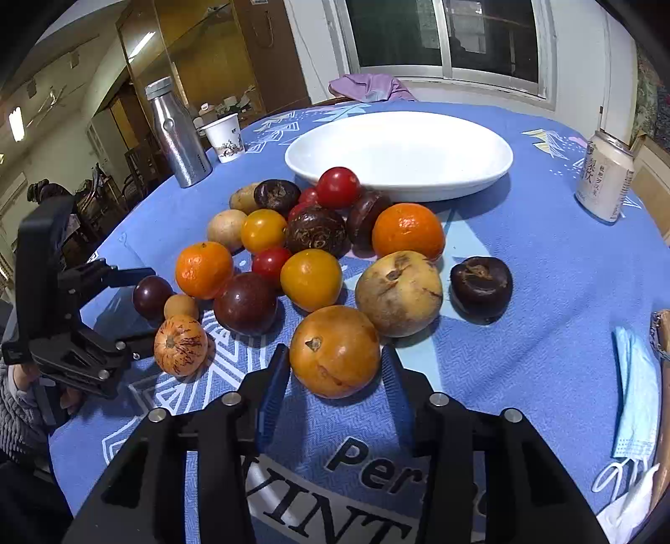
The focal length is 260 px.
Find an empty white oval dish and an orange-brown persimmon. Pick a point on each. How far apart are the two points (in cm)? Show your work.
Empty white oval dish: pixel (398, 151), depth: about 28.6 cm
Orange-brown persimmon: pixel (335, 349), depth: about 10.4 cm
Offset across the image: about 21.0 cm
Depth offset = 28.6 - 10.4 = 18.2 cm
Straight-line distance = sqrt(offset across the image^2 + depth offset^2) = sqrt(21.0^2 + 18.2^2) = 27.8 cm
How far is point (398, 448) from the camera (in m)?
0.10
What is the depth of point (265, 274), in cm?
16.3
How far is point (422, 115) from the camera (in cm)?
31.0
